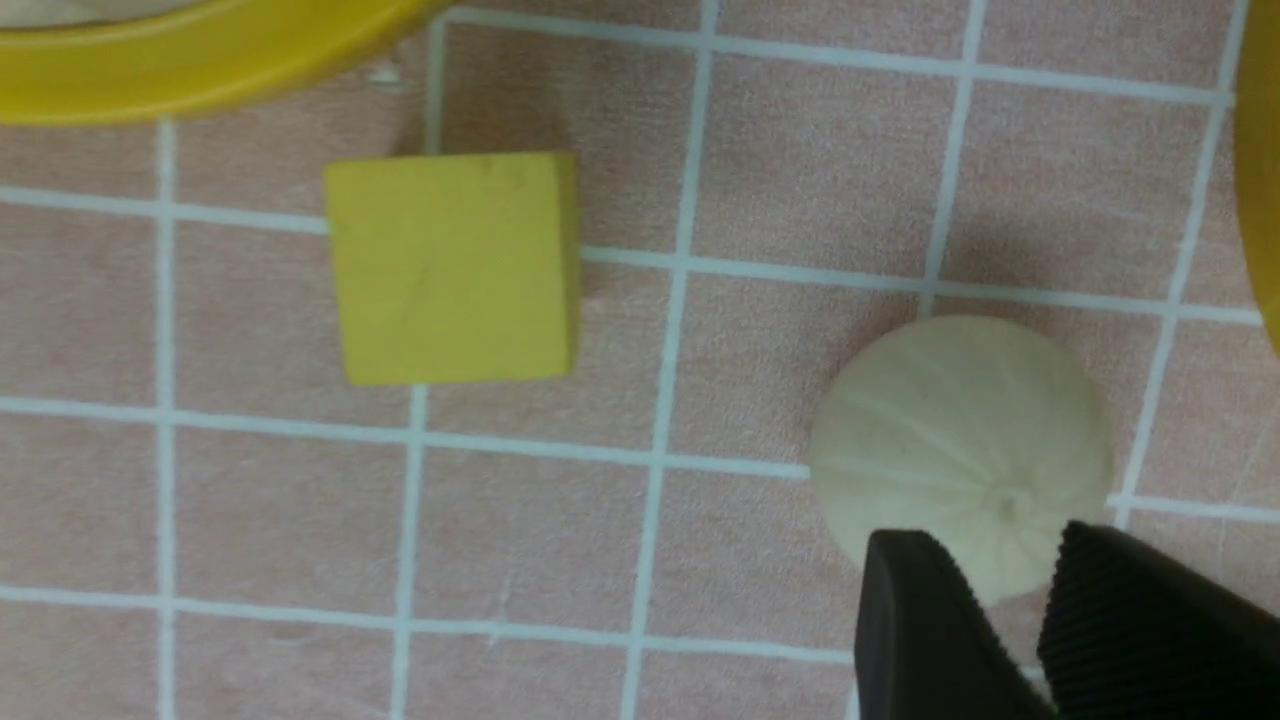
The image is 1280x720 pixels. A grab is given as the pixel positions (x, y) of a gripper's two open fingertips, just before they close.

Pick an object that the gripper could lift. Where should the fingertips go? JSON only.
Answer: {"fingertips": [[319, 262], [642, 254]]}

